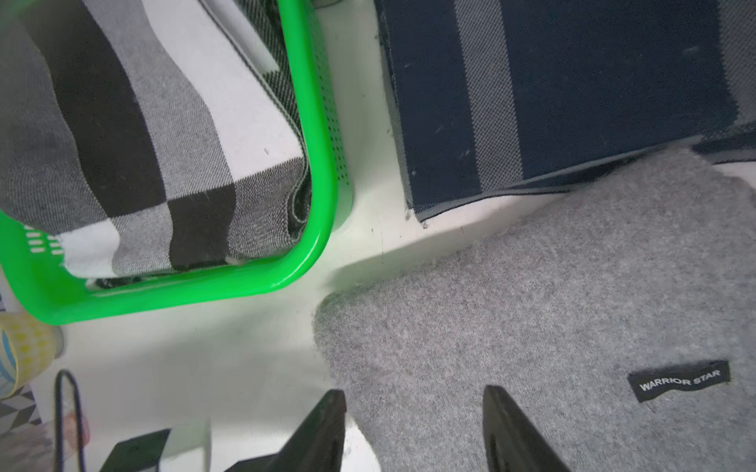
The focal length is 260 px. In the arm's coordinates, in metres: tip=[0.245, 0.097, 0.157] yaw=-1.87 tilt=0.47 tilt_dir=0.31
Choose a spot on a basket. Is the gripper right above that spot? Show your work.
Basket: pixel (248, 281)
Going straight down, the gripper lands at: (429, 302)
Offset right in the image ≈ -0.105 m
Offset up in the image ≈ 0.021 m
Image right, in the arm's axes = (cos(yaw), sin(yaw)) = (cos(-1.87), sin(-1.87)) = (-0.295, -0.956)
Image up, in the arm's axes = (-sin(yaw), cos(yaw)) = (0.956, -0.295)
Move = offset right × image right + offset up × image up = -0.105 × (-0.295, -0.956) + 0.021 × (0.956, -0.295) = (0.051, 0.094) m
Target = tip + move = (0.245, 0.097) + (0.051, 0.094) = (0.296, 0.191) m
Length of the move = √(0.051² + 0.094²) = 0.107 m
Lined up (within 0.02 m)? 0.107 ≥ 0.02, so no
